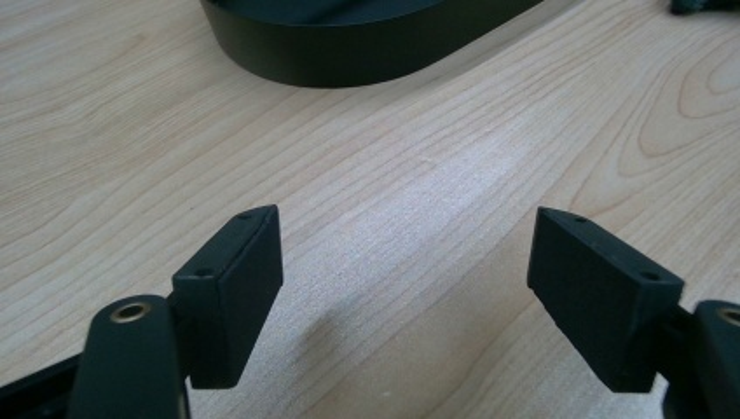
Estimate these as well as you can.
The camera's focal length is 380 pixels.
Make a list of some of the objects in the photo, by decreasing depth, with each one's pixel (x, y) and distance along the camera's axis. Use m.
black plastic part: [301, 42], 0.158 m
black plastic part: [609, 299], 0.081 m
black plastic part: [222, 299], 0.076 m
black plastic part: [128, 367], 0.059 m

